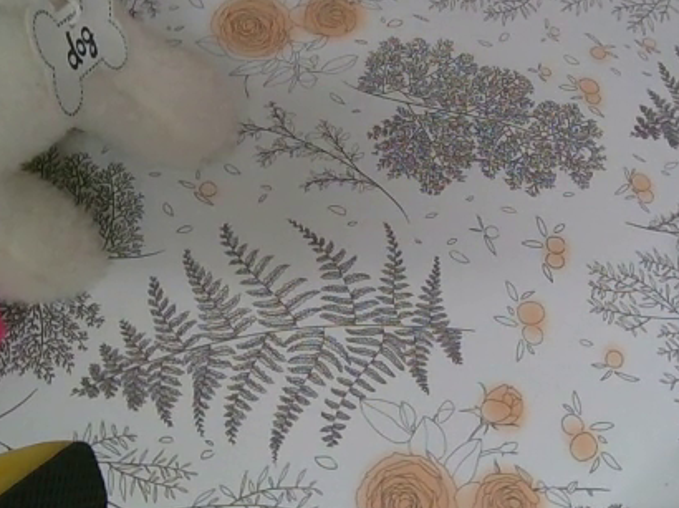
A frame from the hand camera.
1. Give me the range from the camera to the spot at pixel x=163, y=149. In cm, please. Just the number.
27.9
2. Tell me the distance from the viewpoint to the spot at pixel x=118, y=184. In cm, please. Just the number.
29.6
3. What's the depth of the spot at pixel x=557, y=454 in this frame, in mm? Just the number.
268
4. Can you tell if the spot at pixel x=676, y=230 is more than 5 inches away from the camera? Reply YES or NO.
YES
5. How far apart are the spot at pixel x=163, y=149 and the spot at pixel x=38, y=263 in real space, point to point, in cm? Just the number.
6.6
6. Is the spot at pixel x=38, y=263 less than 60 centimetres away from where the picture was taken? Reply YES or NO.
YES
